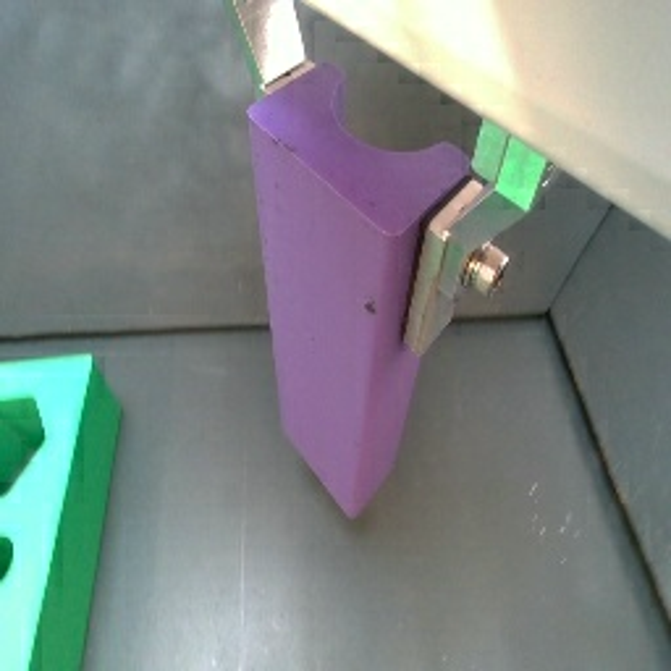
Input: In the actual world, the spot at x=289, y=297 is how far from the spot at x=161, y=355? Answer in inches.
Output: 7.7 in.
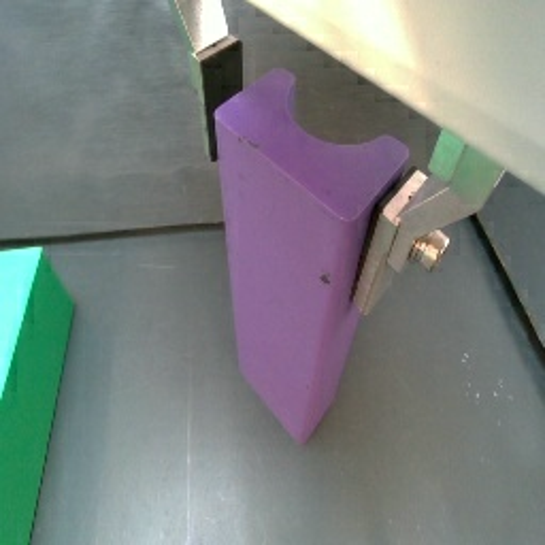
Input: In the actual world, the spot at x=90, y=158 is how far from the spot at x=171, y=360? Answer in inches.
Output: 5.8 in.
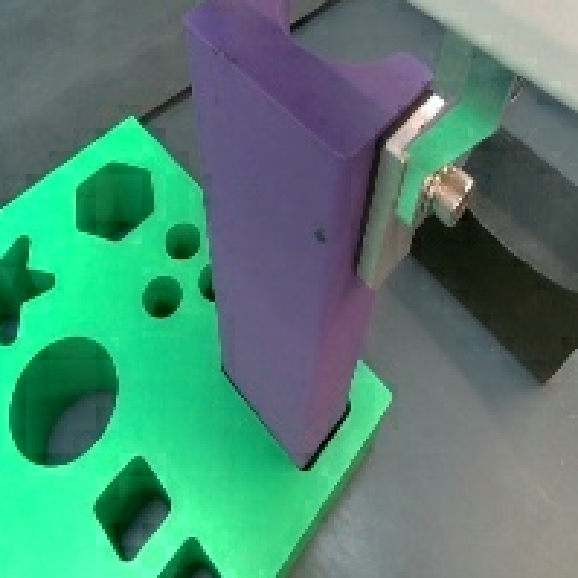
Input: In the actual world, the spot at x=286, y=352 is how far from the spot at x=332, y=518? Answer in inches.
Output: 4.6 in.
